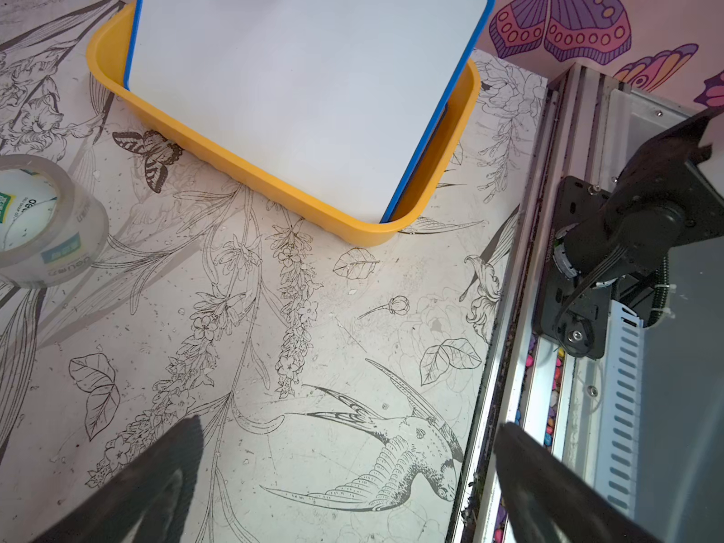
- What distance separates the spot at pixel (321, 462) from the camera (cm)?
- 26.2 cm from the camera.
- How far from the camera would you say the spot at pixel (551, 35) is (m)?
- 0.452 m, roughly.
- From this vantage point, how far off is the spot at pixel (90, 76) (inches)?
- Roughly 13.5 in.
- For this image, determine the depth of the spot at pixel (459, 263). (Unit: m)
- About 0.341 m from the camera.
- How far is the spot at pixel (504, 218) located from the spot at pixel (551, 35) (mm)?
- The distance is about 300 mm.
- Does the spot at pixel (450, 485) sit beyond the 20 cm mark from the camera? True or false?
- true
